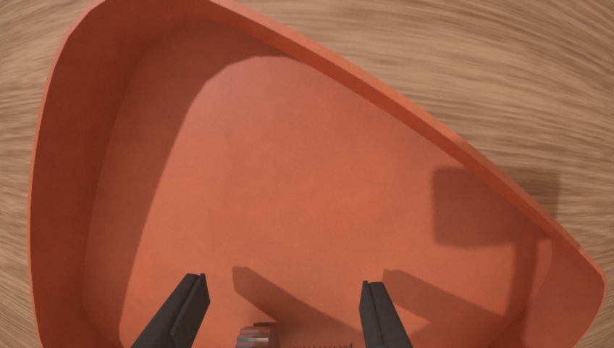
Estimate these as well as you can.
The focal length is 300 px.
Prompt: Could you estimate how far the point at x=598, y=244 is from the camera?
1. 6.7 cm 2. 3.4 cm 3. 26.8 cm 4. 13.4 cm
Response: 4

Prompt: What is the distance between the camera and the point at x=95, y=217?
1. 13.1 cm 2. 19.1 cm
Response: 1

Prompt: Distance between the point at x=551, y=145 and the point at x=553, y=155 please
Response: 0.6 cm

